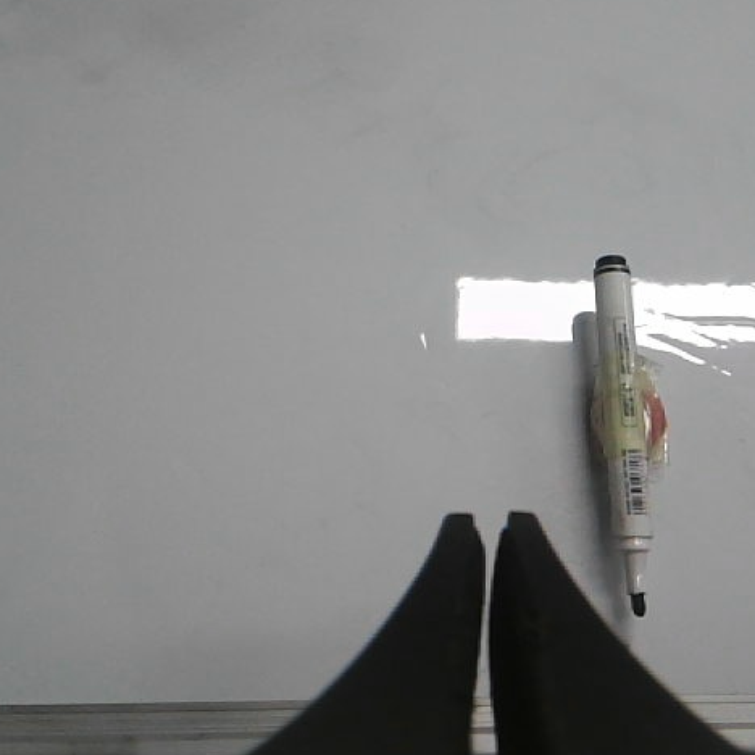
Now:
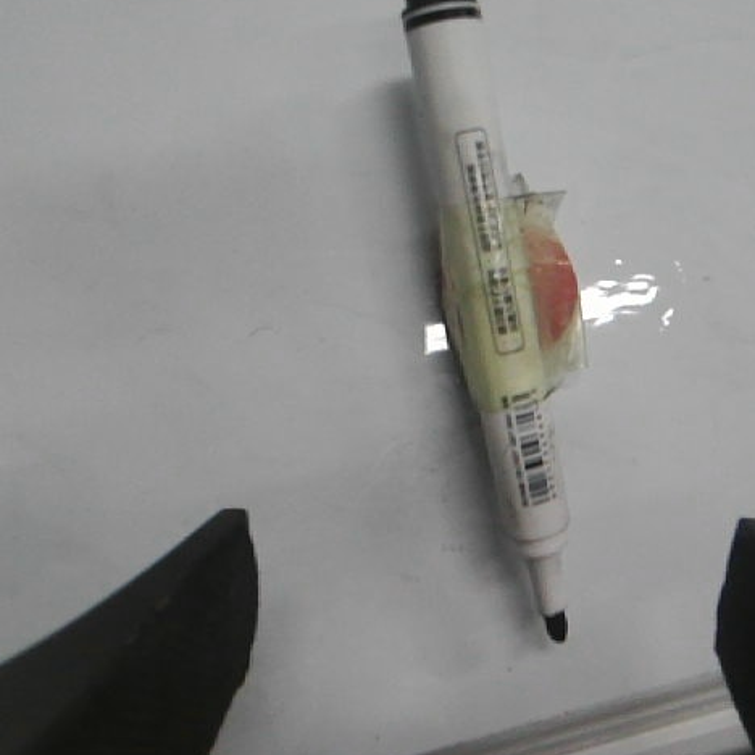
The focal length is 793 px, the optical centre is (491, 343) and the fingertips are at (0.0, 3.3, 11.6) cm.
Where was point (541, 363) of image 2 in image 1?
[645, 437]
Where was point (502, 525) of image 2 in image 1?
[612, 532]
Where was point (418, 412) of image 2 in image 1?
[566, 476]
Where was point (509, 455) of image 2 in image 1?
[622, 483]
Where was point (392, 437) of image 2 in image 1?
[550, 487]
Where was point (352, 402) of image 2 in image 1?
[530, 461]
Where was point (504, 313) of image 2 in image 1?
[628, 406]
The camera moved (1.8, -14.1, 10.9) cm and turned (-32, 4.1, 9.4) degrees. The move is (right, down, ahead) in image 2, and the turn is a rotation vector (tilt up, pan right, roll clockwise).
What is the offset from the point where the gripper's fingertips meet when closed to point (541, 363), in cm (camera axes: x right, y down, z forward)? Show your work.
Match in image 1: (645, 437)
Lens distortion: small
Corrected for the turn = (645, 437) rotated by (32, -4.1, -9.4) degrees = (574, -53)
Disparity in y = -53 - 363 = -416 px
Pixels from centre = -53 - 343 = -396 px
Depth = (focal length * move down - pixels from centre * move ahead) / disparity = (793 * (-14.1) - (-396) * 10.9) / (-416) = (-11181.3 - (-4316.4)) / (-416) = -6864.9 / (-416) = 16.5 cm
Right of the camera = (x - centre x) * depth / focal length = (541 - 491) * 16.5 / 793 = 1.0 cm
Down from the camera = (y - centre y) * depth / focal length = (363 - 343) * 16.5 / 793 = 0.4 cm
From the fingertips = (right, down, depth) - fingertips = (1.0, 0.4, 16.5) - (0.0, 3.3, 11.6) = (1.0, -2.9, 4.9) cm
Between the fingers? no
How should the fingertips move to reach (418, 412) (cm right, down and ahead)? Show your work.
Match in image 1: (566, 476)
Lens distortion: small
Corrected for the turn = (566, 476) rotated by (32, -4.1, -9.4) degrees = (494, 7)
Disparity in y = 7 - 412 = -405 px
Pixels from centre = 7 - 343 = -336 px
Depth = (focal length * move down - pixels from centre * move ahead) / disparity = (793 * (-14.1) - (-336) * 10.9) / (-405) = (-11181.3 - (-3662.4)) / (-405) = -7518.9 / (-405) = 18.6 cm
Right of the camera = (x - centre x) * depth / focal length = (418 - 491) * 18.6 / 793 = -1.7 cm
Down from the camera = (y - centre y) * depth / focal length = (412 - 343) * 18.6 / 793 = 1.6 cm
From the fingertips = (right, down, depth) - fingertips = (-1.7, 1.6, 18.6) - (0.0, 3.3, 11.6) = (-1.7, -1.7, 7.0) cm
Between the fingers? no
